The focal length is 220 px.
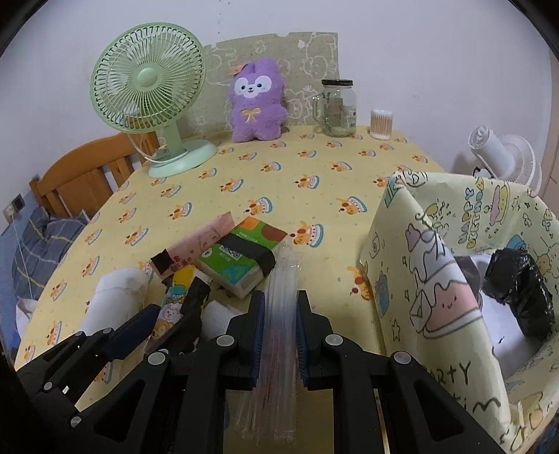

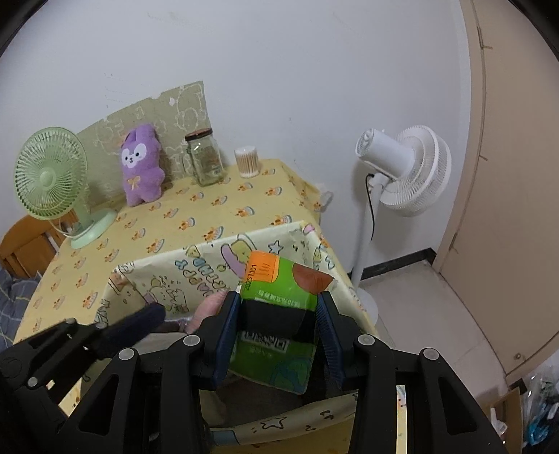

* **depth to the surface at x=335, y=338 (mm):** 78
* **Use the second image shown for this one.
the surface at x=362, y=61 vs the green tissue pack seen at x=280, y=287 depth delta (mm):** 404
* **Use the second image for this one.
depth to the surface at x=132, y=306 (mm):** 171
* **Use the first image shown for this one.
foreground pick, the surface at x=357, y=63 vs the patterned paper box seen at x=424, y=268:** patterned paper box seen at x=424, y=268
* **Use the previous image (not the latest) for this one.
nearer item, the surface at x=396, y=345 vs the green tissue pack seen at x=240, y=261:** surface at x=396, y=345
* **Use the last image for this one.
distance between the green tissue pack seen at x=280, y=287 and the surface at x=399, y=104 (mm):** 797
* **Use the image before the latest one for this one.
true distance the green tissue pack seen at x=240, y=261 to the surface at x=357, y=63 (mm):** 587
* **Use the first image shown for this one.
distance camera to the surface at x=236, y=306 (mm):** 175
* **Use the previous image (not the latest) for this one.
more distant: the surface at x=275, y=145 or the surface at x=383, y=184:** surface at x=275, y=145
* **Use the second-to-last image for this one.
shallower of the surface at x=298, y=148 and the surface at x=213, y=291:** surface at x=213, y=291
